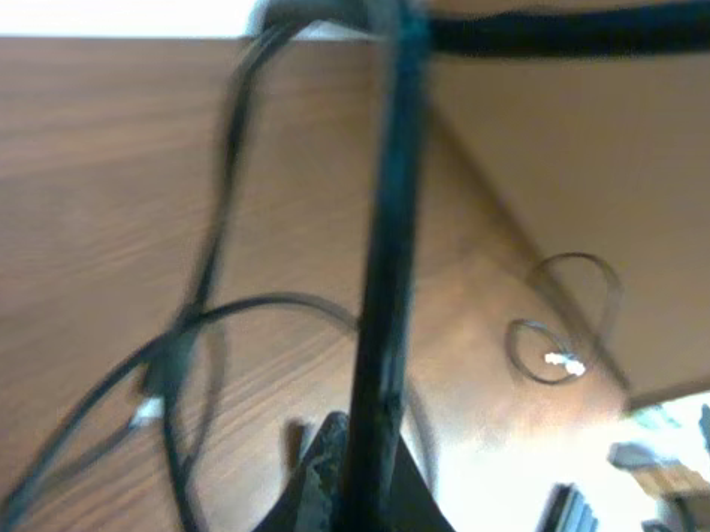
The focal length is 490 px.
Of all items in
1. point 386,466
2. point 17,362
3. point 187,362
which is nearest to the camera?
point 386,466

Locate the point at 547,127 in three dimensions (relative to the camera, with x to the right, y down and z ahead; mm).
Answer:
(340, -244, 844)

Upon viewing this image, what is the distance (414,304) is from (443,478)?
210 millimetres

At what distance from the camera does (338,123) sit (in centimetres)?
71.0

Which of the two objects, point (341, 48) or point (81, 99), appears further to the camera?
point (341, 48)

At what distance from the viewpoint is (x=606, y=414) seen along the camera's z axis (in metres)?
0.79

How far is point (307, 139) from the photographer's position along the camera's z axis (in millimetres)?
650

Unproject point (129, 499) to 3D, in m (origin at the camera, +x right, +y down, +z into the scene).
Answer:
(-0.158, 0.164, 0.342)

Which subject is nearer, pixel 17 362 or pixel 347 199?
pixel 17 362

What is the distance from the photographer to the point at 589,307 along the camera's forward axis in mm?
900

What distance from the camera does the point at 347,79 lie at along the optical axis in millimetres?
784

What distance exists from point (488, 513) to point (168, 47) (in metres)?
0.65

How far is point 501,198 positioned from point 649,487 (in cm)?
213.6

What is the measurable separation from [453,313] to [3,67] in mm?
557

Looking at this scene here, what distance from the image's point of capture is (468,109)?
0.92 metres

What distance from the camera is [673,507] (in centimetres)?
239.8

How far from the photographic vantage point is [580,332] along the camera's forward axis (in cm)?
86.3

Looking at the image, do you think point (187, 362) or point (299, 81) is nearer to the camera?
point (187, 362)

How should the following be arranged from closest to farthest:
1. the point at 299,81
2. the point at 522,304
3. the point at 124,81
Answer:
1. the point at 124,81
2. the point at 299,81
3. the point at 522,304

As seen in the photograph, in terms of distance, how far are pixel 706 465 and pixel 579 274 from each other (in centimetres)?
188.3

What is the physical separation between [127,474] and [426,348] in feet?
1.17

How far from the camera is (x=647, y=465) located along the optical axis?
7.240 ft

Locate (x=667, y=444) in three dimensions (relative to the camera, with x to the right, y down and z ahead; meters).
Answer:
(1.400, 0.800, 2.110)
